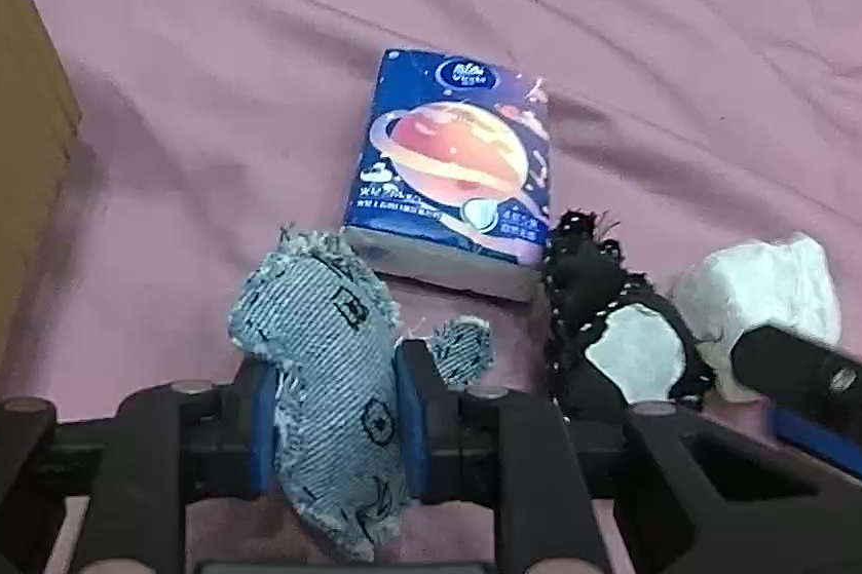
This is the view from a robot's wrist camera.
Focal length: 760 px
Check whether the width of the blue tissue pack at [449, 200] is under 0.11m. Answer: Yes
